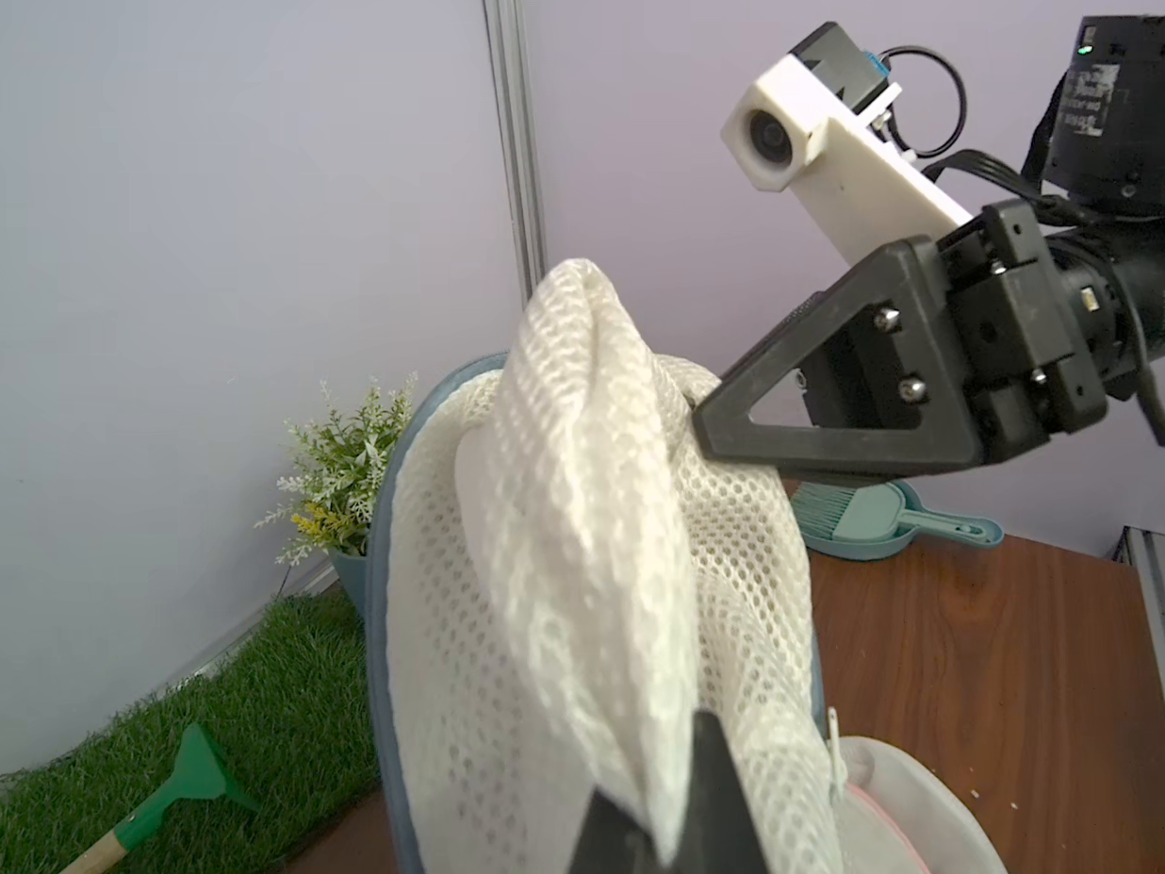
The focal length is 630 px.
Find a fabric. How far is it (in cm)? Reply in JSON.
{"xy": [600, 588], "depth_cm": 8.4}
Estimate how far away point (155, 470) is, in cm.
48.8
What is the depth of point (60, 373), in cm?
42.5
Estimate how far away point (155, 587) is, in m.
0.506
